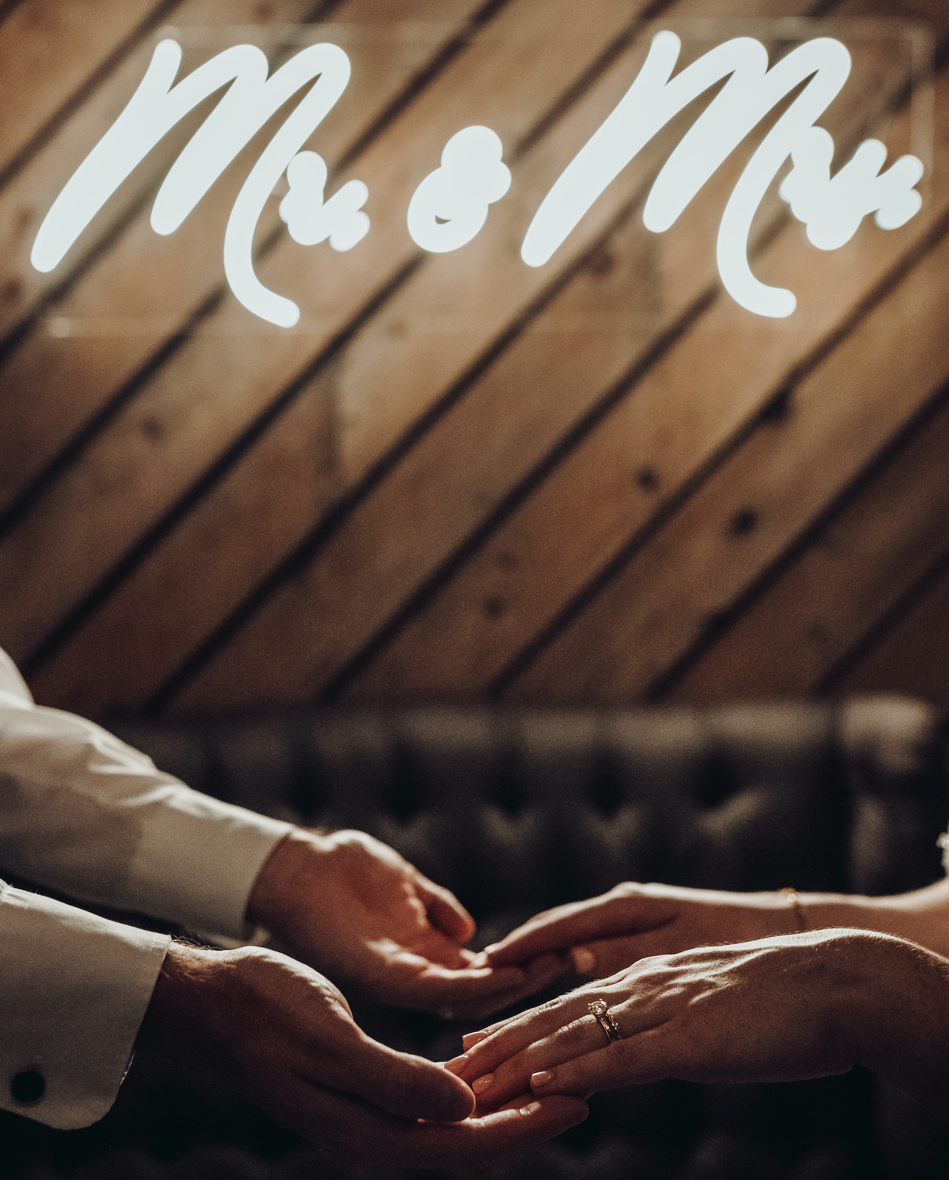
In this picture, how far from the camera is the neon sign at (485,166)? 1.37 m
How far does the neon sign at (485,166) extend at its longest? 0.83 m
